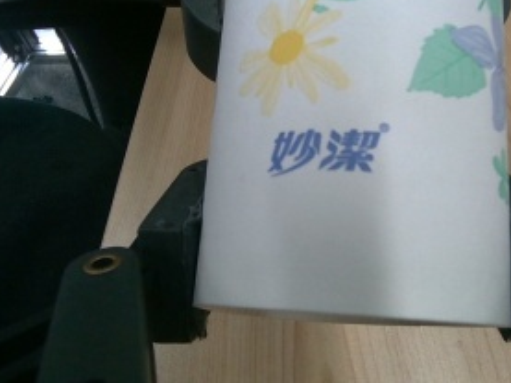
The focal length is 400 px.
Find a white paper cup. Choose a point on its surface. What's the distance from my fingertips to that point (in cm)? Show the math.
Where the fingertips would meet: pixel (333, 185), depth: about 11.2 cm
White paper cup: pixel (355, 231), depth: about 5.9 cm
Forward = object depth - fingertip depth = 5.9 - 11.2 = -5.3 cm
Right of the fingertips: about -0.1 cm
Down from the fingertips: about 0.4 cm
Total distance = sqrt(forward^2 + right^2 + down^2) = sqrt((-5.3)^2 + (-0.1)^2 + 0.4^2) = 5.3 cm
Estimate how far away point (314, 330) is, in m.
0.165
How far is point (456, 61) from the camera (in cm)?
6.4
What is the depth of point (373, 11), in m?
0.063
